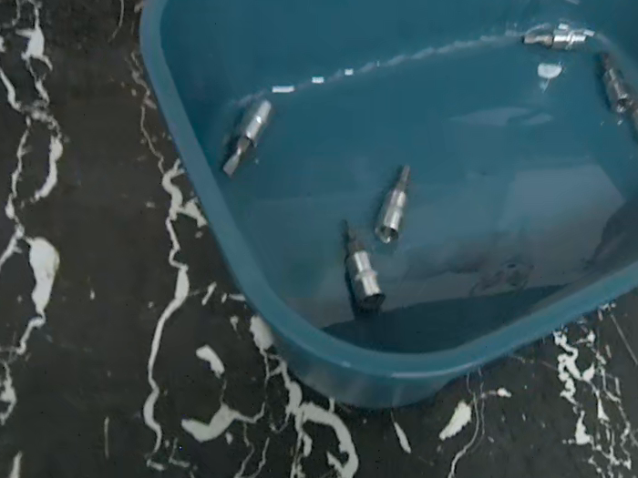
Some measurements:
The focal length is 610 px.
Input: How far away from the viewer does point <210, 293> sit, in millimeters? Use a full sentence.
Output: The range from the camera to point <210, 293> is 232 mm.
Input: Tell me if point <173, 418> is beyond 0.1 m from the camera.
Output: yes
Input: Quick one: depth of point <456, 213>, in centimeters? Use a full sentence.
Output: In this image, the depth of point <456, 213> is roughly 25.0 cm.
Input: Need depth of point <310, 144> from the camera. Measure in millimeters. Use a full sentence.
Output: Point <310, 144> lies at roughly 263 mm from the camera.
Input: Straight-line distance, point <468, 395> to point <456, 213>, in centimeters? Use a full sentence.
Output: The distance from point <468, 395> to point <456, 213> is 7.2 cm.
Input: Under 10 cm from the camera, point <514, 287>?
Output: no
